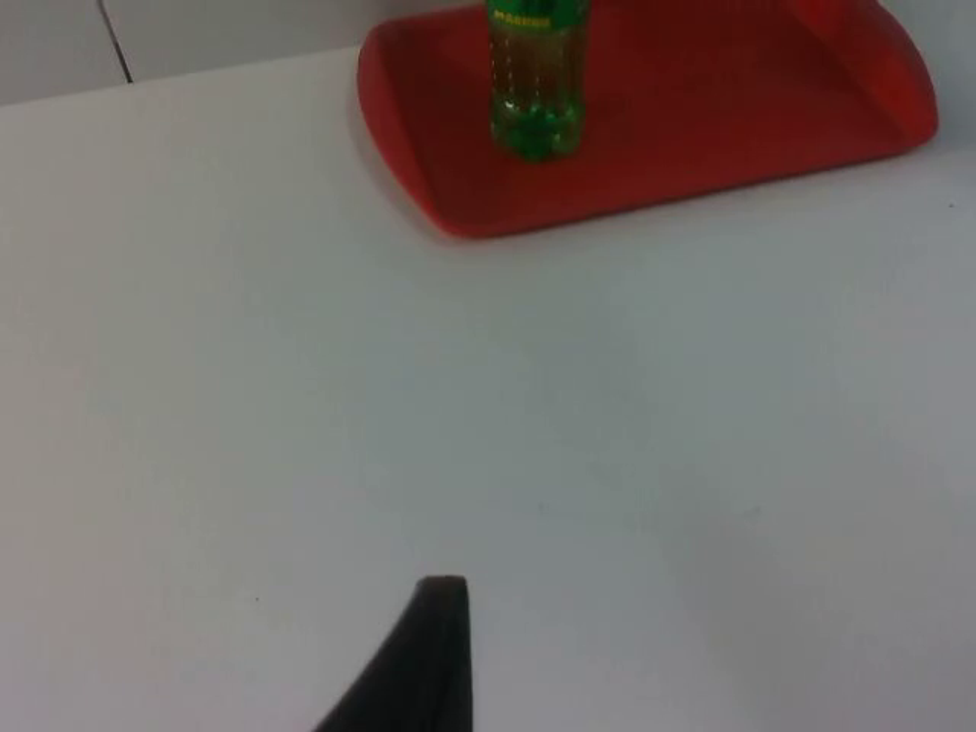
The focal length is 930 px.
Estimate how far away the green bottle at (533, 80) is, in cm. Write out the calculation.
True span ≈ 5.6 cm
Endpoints: (493, 80), (581, 80)
Span in the image = 581 − 493 = 88 px
Depth = focal length × true span ÷ span in the image = 930 × 5.6 ÷ 88 = 59.2 cm
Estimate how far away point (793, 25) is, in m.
0.722
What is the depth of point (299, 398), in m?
0.507
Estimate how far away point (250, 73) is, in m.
0.704
